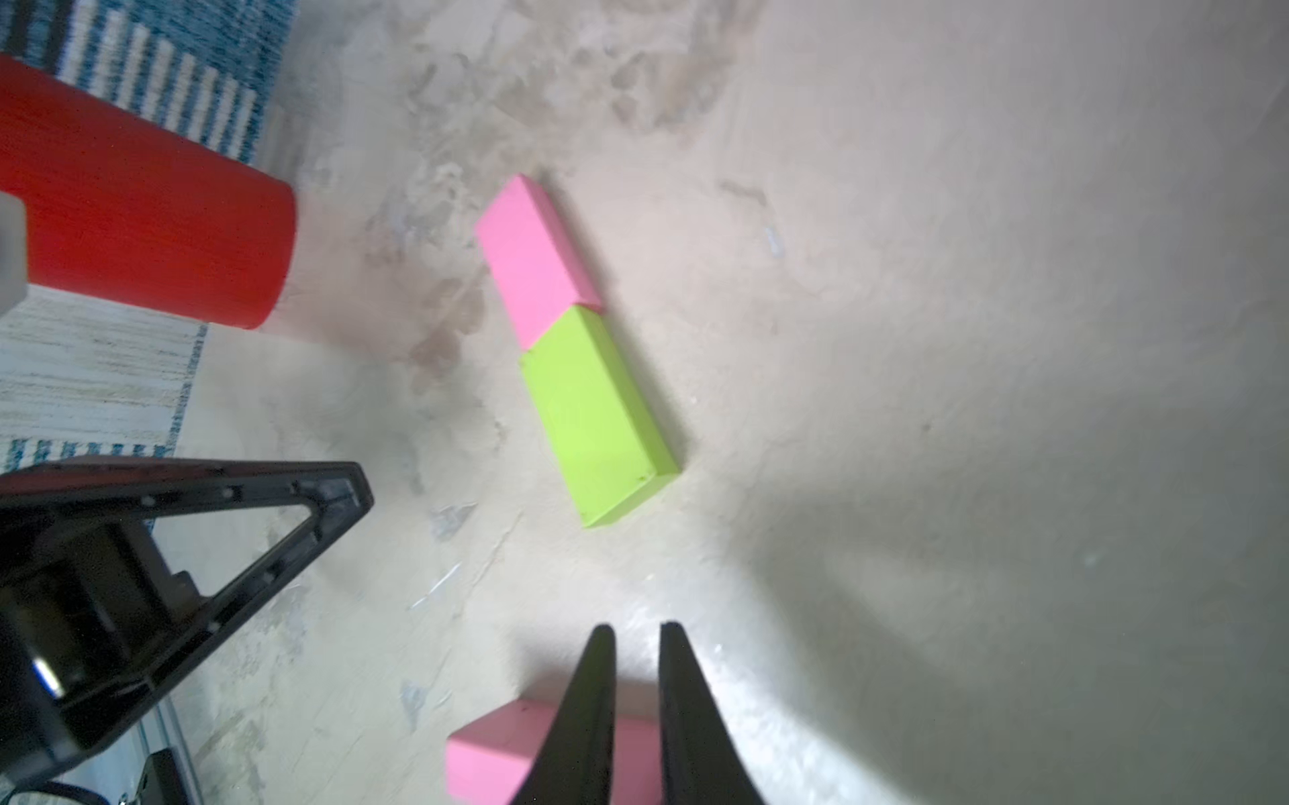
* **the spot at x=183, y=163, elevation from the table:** 56 millimeters
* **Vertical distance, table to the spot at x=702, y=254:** 0 millimeters
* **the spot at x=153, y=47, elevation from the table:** 58 millimeters
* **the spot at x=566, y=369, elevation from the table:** 15 millimeters
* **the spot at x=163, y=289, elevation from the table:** 52 millimeters
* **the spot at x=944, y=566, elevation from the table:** 0 millimeters
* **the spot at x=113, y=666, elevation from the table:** 90 millimeters
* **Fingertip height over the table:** 37 millimeters
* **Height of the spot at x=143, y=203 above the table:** 70 millimeters
